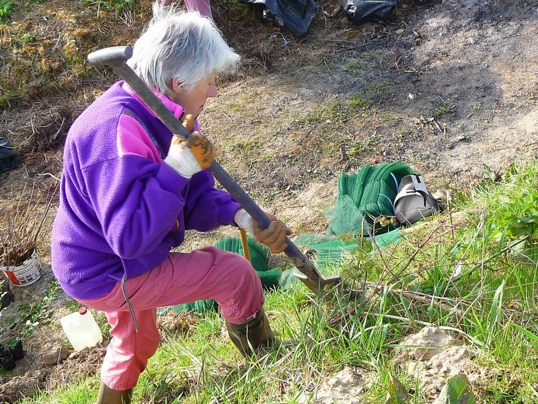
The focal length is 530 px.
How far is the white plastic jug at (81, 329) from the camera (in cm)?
370.5
